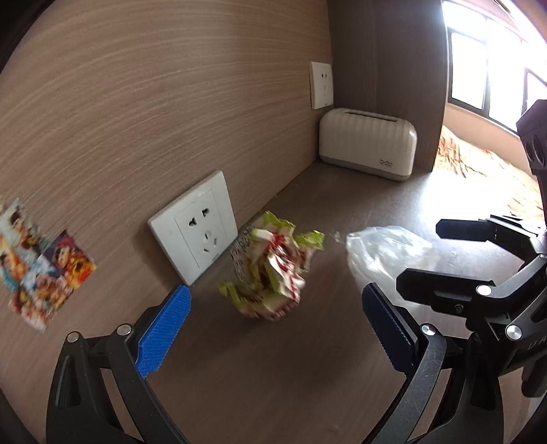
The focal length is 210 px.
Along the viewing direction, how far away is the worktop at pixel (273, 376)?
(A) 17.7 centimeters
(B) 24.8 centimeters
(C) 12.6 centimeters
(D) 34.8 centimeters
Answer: C
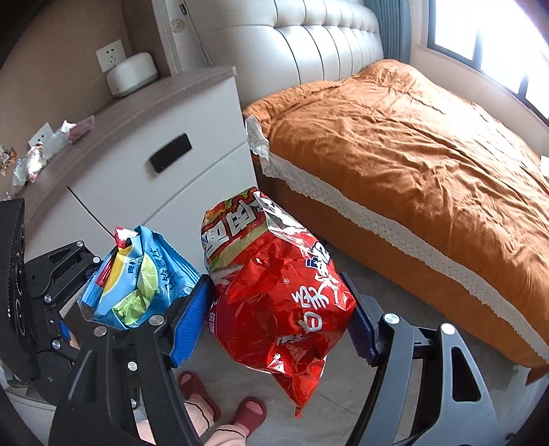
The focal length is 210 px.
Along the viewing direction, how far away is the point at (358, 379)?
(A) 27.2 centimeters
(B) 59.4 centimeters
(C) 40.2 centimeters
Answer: B
